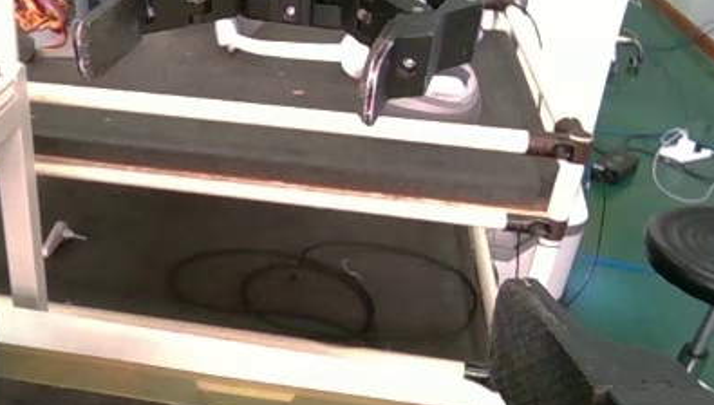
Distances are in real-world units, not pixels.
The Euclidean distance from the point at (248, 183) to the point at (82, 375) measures 410 mm.
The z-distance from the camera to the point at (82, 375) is 661 mm.
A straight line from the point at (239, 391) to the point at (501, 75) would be 853 mm long.
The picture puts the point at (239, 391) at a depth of 641 mm.
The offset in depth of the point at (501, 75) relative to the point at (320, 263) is -312 mm.
